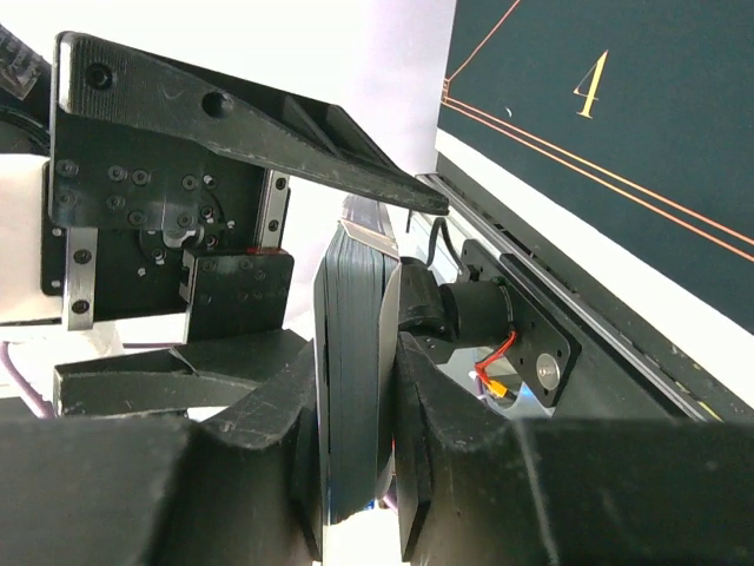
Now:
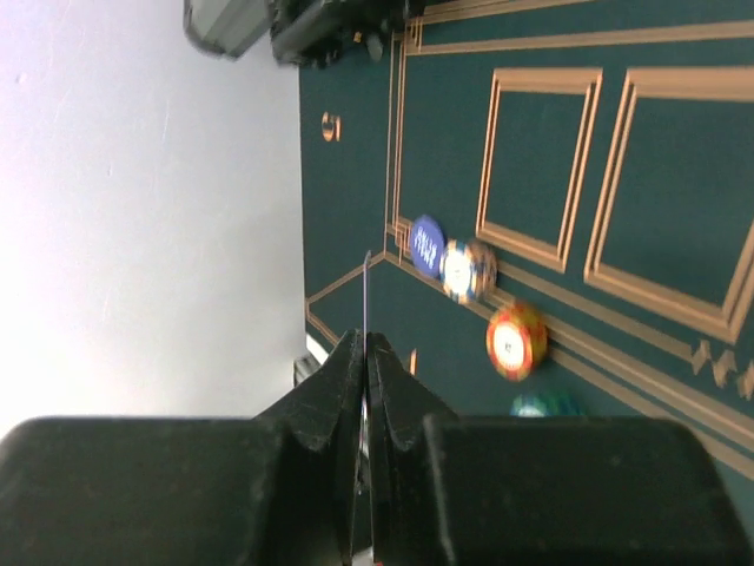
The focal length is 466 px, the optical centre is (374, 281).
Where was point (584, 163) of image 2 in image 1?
out of view
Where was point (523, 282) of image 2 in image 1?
out of view
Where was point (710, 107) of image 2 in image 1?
out of view
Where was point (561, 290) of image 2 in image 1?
out of view
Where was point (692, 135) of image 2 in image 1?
out of view
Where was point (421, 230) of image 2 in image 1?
out of view
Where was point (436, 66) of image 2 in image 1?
out of view
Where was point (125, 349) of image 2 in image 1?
hidden
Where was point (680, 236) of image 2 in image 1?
out of view
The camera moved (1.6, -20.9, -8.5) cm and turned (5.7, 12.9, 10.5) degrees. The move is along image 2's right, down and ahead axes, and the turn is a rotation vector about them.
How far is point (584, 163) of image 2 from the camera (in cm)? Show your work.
In image 1: out of view, so can't triangulate
Estimated depth ≈ 24.9 cm
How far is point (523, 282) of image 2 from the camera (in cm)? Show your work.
In image 1: out of view, so can't triangulate
Estimated depth ≈ 30.2 cm
